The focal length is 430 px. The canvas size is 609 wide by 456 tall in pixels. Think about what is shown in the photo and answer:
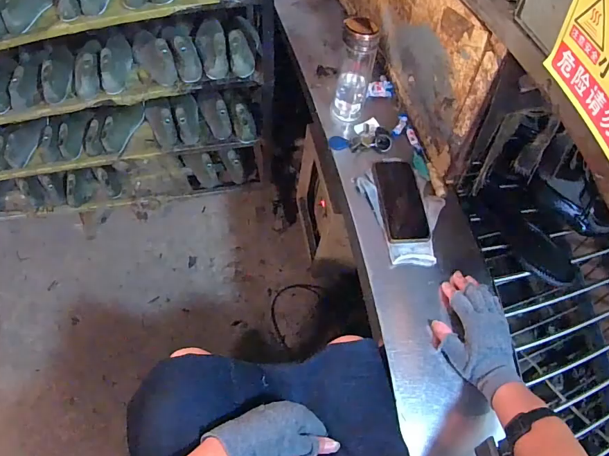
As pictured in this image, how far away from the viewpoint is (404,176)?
3.160ft

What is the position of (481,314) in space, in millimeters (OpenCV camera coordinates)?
(270, 130, 591)

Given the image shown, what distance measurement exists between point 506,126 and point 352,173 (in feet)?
0.945

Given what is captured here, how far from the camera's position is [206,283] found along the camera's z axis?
1328 mm

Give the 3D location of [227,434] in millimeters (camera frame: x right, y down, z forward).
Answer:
(-75, 245, 458)

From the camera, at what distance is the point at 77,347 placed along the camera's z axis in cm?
114.7

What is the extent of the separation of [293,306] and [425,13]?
935 millimetres

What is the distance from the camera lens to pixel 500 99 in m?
0.579

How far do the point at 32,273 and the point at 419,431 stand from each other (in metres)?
1.292

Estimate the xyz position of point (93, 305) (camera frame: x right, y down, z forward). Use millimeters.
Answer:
(-658, 262, 1229)

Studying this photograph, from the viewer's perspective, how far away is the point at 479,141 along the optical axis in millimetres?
665

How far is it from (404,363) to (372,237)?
0.687 feet

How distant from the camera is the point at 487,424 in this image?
0.581 metres

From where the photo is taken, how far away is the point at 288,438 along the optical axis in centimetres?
48.4

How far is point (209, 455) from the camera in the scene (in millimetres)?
432

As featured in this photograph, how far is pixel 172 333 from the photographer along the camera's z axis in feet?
3.987

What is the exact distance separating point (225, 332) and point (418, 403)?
0.799 meters
